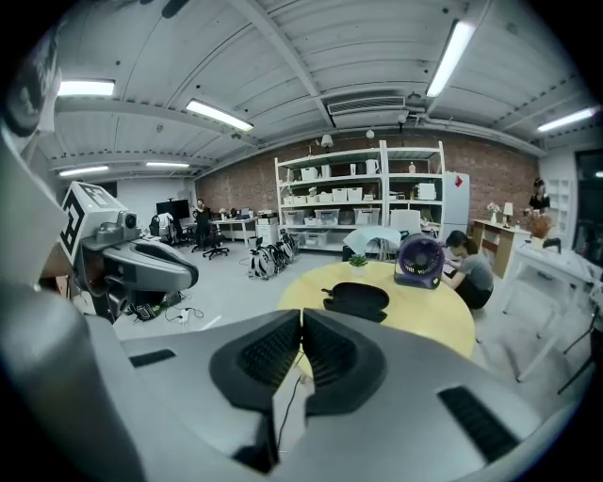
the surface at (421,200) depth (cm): 181
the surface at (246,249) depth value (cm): 341
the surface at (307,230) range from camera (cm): 296
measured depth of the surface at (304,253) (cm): 298
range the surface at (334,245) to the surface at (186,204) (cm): 559
